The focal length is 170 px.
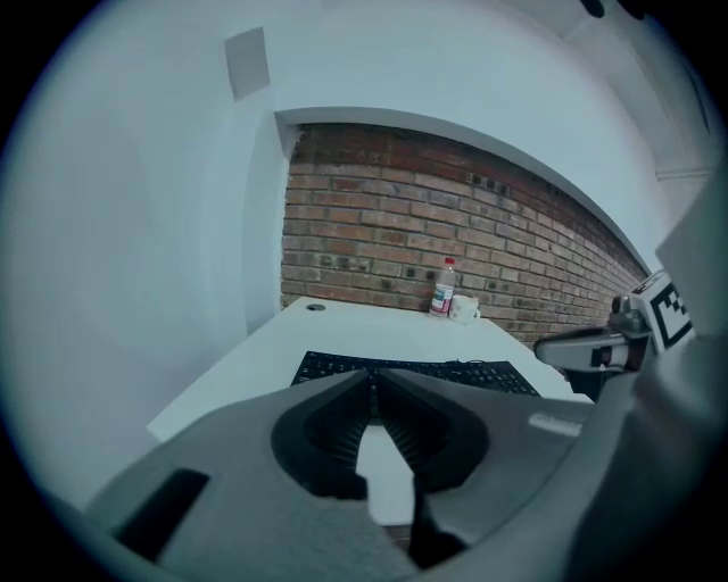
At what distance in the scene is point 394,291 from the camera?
64.2 cm

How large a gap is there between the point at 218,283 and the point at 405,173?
72.7 centimetres

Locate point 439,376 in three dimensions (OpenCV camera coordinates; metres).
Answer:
(0.126, 0.153, 0.267)

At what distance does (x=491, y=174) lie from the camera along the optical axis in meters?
0.528

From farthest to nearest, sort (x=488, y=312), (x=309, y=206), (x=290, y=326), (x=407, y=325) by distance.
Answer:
(x=488, y=312) → (x=309, y=206) → (x=407, y=325) → (x=290, y=326)

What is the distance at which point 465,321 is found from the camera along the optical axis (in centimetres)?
56.7

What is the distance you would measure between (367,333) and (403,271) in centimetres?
28.9

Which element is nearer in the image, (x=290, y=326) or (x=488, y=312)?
(x=290, y=326)

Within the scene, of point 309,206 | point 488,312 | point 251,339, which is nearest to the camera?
point 251,339

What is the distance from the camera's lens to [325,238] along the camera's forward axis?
0.603 m

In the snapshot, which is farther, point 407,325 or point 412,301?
point 412,301

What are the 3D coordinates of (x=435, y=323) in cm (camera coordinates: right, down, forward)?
(23.1, 11.7, 55.8)

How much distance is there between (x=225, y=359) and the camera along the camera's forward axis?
0.257 m

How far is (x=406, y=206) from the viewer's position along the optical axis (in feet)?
1.882

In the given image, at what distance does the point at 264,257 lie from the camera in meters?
0.532

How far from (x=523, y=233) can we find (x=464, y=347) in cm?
59.6

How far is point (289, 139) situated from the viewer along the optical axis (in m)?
0.494

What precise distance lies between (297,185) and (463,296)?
76.5 cm

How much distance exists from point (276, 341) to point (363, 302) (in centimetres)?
36.2

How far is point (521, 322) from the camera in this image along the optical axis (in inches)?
26.15

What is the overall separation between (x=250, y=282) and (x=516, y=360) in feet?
2.663

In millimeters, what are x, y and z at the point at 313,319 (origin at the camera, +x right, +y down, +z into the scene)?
(-156, 89, 479)
